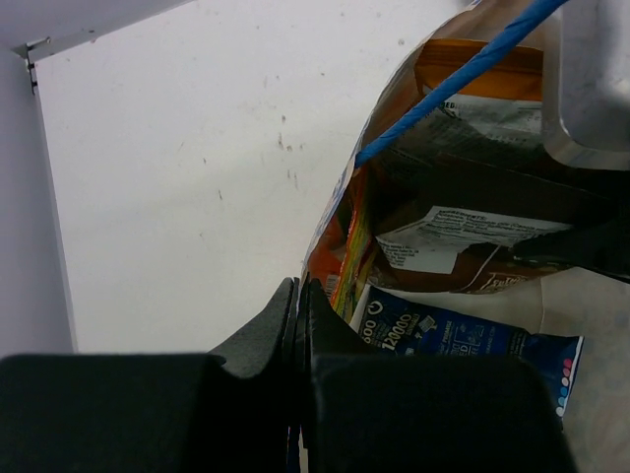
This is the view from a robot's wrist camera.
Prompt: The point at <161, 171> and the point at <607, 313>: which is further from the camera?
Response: the point at <161, 171>

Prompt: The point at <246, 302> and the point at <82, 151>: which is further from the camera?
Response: the point at <82, 151>

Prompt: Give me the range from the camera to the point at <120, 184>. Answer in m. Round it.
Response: 0.47 m

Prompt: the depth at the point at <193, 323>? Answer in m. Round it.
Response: 0.43 m

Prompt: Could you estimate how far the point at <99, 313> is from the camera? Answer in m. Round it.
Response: 0.45 m

